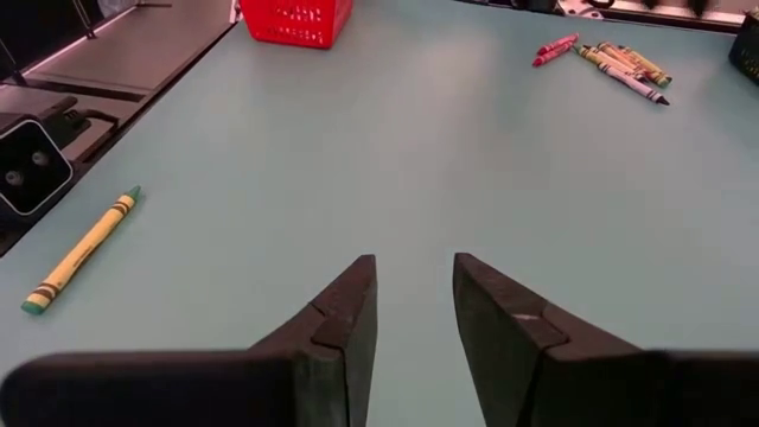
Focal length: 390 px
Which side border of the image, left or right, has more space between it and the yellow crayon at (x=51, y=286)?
right
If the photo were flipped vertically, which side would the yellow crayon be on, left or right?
left
